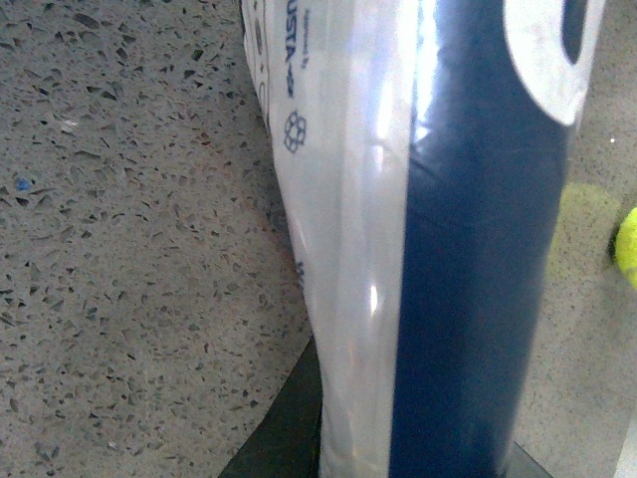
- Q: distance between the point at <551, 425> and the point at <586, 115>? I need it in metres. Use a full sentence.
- In the real scene, the point at <551, 425> and the point at <586, 115> are separated by 0.188 metres, point to point.
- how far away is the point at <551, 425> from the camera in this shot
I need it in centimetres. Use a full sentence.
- In camera coordinates, the point at <551, 425> has a depth of 24.5 centimetres.
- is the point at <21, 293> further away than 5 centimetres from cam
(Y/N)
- Y
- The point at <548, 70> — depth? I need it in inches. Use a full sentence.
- Along the camera's viewing axis, the point at <548, 70> is 2.0 inches out.
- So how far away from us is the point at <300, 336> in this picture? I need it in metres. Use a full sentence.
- Seen from the camera, the point at <300, 336> lies at a depth of 0.136 metres.
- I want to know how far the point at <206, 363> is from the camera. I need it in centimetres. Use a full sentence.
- From where the picture was taken, the point at <206, 363> is about 12.0 centimetres away.
